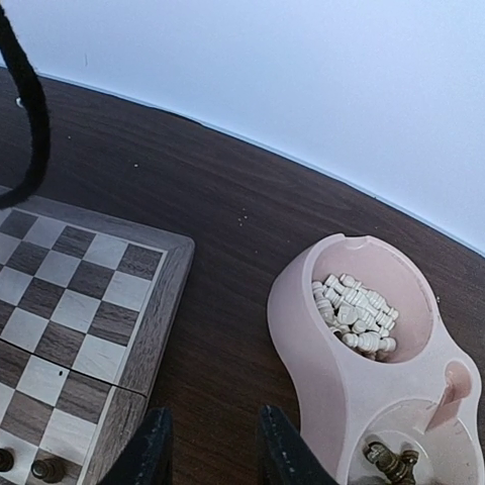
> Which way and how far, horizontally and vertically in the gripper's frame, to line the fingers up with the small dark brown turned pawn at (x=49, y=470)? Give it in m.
0.096m to the left / 0.098m down
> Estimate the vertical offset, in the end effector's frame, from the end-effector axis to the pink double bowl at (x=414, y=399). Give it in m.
0.099m down
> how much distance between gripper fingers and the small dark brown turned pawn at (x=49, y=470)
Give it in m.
0.139m
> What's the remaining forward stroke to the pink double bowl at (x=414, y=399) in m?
0.074m
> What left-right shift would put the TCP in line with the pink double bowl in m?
0.146m to the right
